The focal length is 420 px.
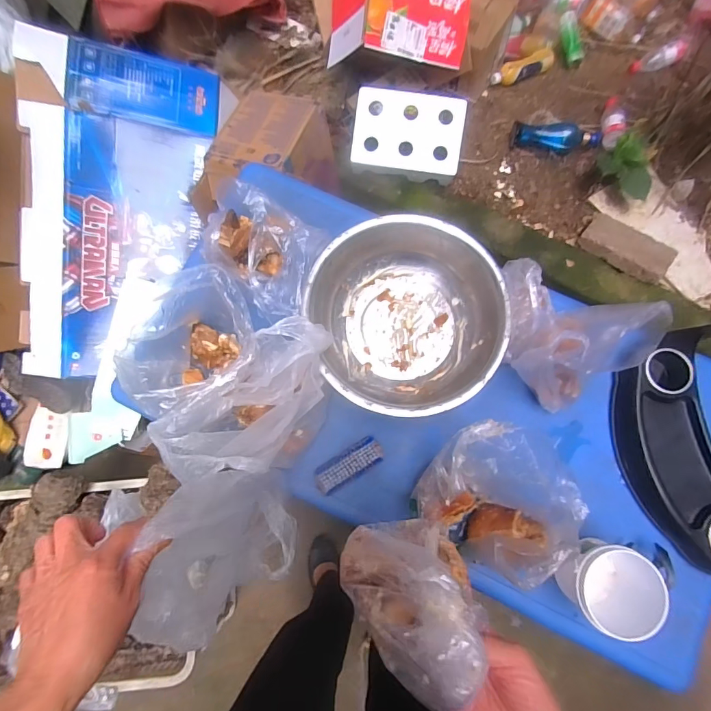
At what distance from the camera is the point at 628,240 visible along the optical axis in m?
1.13

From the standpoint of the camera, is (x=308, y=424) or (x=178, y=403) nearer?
(x=178, y=403)

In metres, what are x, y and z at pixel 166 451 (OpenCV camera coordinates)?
(-0.260, 0.132, 0.571)

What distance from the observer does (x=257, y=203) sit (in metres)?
0.74

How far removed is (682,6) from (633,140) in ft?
2.63

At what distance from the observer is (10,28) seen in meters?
0.90

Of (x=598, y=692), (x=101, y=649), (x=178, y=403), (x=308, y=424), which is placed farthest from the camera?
(x=598, y=692)

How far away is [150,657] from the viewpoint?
87.9 centimetres

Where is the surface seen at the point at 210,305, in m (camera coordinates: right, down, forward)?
(-0.280, -0.096, 0.803)

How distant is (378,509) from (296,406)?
272 mm

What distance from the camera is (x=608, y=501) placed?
748 millimetres

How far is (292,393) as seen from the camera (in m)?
0.69

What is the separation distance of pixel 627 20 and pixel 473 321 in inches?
49.85

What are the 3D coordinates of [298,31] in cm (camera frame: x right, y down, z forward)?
(-16.7, -96.0, 123.2)

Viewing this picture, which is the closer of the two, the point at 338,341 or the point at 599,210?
the point at 338,341

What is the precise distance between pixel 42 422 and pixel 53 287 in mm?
394

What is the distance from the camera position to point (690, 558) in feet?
2.26

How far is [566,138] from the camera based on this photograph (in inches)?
47.24

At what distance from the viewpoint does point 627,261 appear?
1094 mm

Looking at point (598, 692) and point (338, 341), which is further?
point (598, 692)

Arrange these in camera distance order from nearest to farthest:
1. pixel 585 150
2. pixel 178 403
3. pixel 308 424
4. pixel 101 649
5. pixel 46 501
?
pixel 101 649 < pixel 178 403 < pixel 308 424 < pixel 46 501 < pixel 585 150

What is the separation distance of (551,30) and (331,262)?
48.48 inches

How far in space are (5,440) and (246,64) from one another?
1.25 m
